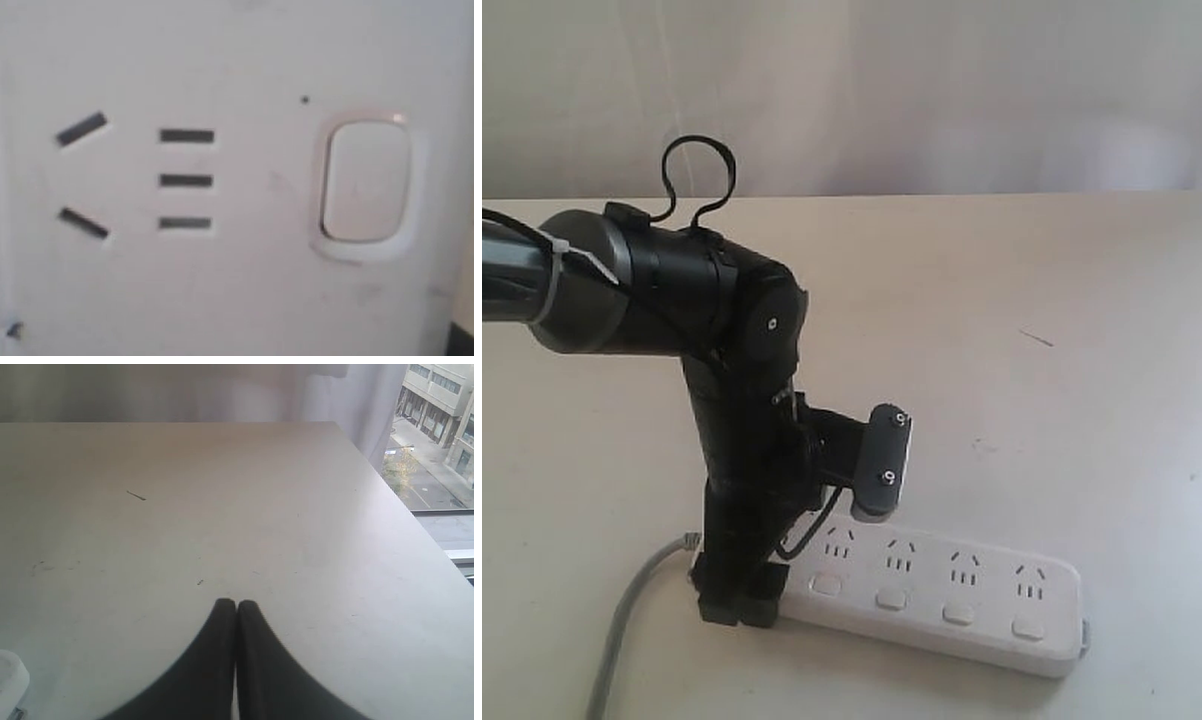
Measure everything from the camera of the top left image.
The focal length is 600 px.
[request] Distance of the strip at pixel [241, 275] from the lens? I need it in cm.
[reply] Approximately 7.5 cm.
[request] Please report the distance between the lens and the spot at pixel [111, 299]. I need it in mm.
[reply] Approximately 75 mm.
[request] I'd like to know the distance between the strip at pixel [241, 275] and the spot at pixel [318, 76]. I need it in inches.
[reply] Approximately 1.0 in.
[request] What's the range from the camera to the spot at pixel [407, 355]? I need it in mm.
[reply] Approximately 81 mm.
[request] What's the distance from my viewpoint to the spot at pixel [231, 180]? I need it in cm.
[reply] Approximately 7.2 cm.
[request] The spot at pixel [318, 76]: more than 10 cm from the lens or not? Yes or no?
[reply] No.
